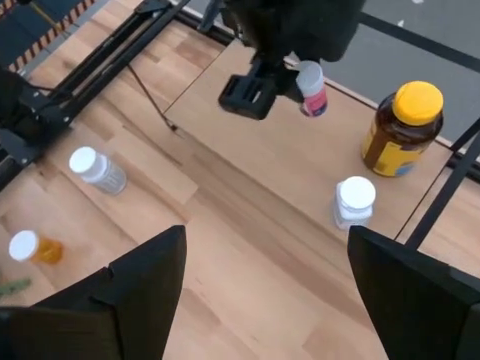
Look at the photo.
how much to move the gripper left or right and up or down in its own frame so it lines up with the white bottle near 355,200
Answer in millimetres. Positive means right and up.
[118, -92]
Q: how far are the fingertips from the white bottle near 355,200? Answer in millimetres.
281
